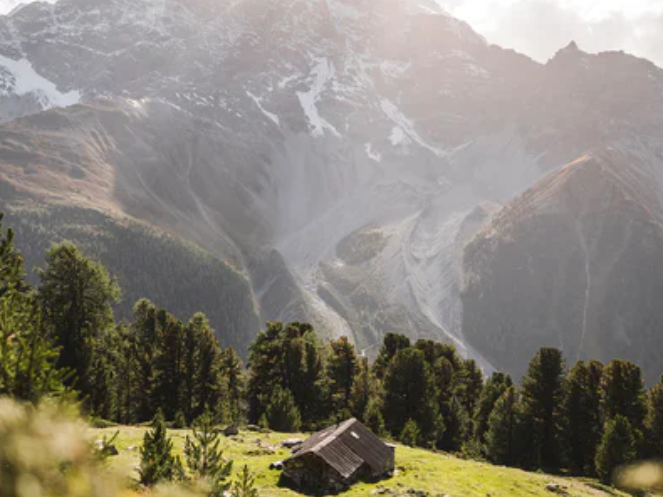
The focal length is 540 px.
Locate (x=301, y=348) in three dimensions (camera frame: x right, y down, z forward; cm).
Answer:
(-360, 1218, 6492)

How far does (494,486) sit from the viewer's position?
35.8 m

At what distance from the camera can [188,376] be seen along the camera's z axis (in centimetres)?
5685

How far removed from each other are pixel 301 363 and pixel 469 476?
30.9 meters

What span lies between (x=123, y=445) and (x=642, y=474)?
32731 mm

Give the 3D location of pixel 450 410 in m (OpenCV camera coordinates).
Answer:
(15.79, 21.43, 69.52)

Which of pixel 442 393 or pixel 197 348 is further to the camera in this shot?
pixel 442 393

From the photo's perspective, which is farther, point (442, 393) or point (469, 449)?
point (442, 393)

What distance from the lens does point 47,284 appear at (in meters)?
45.0

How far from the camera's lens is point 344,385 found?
70.2 meters

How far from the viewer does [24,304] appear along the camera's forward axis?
15899mm

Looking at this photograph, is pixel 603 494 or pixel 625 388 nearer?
pixel 603 494

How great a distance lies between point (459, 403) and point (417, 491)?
42.9 metres

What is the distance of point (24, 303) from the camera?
53.0 ft

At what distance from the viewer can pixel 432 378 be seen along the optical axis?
6362 centimetres

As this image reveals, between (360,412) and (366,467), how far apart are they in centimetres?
3247

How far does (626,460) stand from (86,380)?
150ft

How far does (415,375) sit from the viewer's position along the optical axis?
6188 centimetres

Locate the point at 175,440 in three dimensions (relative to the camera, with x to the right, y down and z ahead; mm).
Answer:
(-10089, 12496, 34573)

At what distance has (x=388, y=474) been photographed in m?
35.3

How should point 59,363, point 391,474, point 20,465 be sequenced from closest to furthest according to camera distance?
point 20,465, point 391,474, point 59,363

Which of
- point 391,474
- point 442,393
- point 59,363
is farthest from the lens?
point 442,393

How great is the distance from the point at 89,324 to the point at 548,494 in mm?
37686
